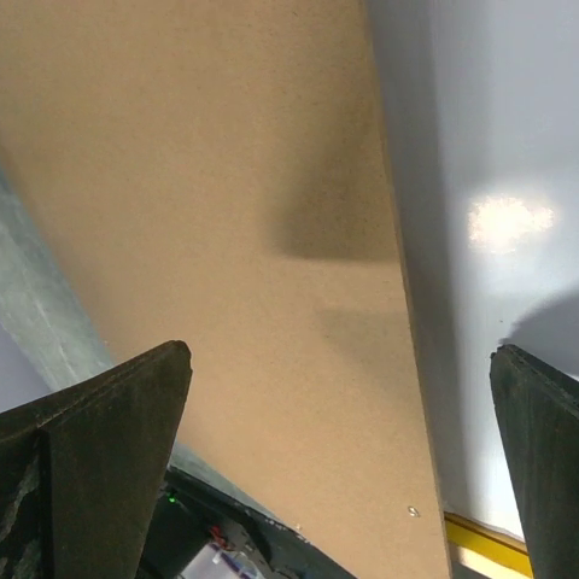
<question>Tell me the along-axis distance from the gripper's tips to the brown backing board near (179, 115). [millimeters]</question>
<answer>Roughly 84 millimetres ahead of the tips.</answer>
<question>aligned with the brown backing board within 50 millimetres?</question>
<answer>no</answer>
